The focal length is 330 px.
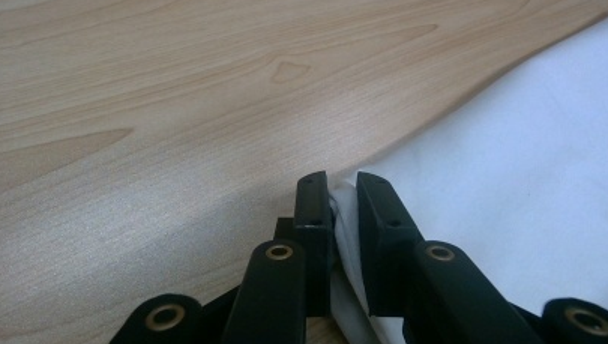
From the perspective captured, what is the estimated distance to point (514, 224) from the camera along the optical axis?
0.12m

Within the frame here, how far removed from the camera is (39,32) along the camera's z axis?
0.14 metres

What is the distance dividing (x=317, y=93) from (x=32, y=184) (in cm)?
11.6

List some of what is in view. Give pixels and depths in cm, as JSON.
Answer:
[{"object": "white cloth", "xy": [518, 190], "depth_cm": 13.9}]

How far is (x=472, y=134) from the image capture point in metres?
0.15

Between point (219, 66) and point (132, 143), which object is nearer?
point (132, 143)

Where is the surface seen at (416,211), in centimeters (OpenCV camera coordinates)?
(3.9, 1.4, 11.3)

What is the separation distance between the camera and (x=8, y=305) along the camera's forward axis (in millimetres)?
98

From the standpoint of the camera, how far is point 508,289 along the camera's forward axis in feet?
0.34

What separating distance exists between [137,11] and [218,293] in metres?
0.13

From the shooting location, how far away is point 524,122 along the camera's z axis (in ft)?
0.53

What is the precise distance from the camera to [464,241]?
0.11 m

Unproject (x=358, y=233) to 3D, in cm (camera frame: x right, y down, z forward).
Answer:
(1.5, 1.7, 9.2)

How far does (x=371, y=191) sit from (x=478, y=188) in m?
0.07

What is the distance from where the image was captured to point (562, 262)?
0.396 ft

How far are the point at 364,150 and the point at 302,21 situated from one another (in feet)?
0.26

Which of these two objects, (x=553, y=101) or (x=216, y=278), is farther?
(x=553, y=101)
